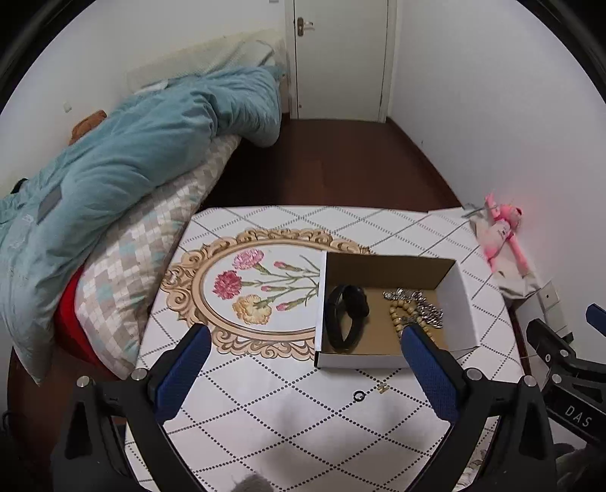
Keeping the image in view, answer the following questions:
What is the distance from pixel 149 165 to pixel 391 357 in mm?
503

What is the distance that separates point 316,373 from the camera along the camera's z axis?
242mm

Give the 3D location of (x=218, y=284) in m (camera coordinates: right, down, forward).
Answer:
(-0.125, 0.040, 0.318)

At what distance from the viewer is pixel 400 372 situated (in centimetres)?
23.7

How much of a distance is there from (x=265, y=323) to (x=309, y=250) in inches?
5.21

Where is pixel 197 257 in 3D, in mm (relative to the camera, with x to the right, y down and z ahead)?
(-175, 0, 350)

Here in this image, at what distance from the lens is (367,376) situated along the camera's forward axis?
0.24 metres

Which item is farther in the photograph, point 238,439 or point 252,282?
point 252,282

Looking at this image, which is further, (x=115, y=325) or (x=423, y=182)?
(x=423, y=182)

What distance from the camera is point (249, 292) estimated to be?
1.020 feet

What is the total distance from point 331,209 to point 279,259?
142 mm

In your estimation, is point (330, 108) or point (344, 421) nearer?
point (344, 421)

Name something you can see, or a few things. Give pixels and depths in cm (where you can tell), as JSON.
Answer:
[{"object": "black band", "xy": [347, 316]}, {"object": "open box", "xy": [464, 298], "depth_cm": 22.5}, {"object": "worktop", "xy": [264, 397], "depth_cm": 22.4}, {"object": "small black ring", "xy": [358, 396]}]

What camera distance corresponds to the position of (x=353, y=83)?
161.4 cm

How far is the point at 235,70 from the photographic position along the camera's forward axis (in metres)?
1.10

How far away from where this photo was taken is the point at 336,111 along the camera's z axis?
1861 mm

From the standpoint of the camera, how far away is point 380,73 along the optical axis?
4.941 ft

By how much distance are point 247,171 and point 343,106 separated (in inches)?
48.55
